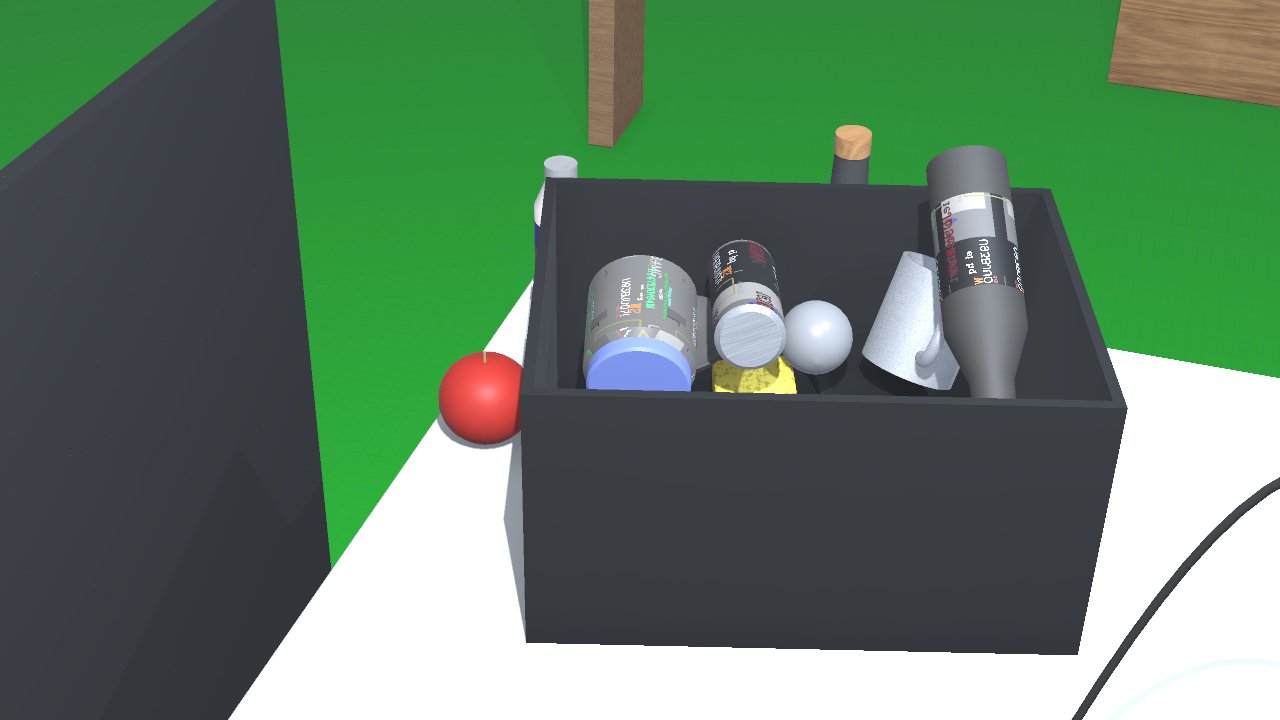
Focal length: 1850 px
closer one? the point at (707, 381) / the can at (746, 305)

the can at (746, 305)

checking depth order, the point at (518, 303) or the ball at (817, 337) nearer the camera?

the ball at (817, 337)

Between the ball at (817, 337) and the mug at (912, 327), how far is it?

0.07 meters

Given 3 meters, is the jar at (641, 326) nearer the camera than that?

yes

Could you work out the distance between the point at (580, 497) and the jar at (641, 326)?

0.14 meters

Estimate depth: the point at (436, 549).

1.43 meters

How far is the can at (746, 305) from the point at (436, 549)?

0.31 meters

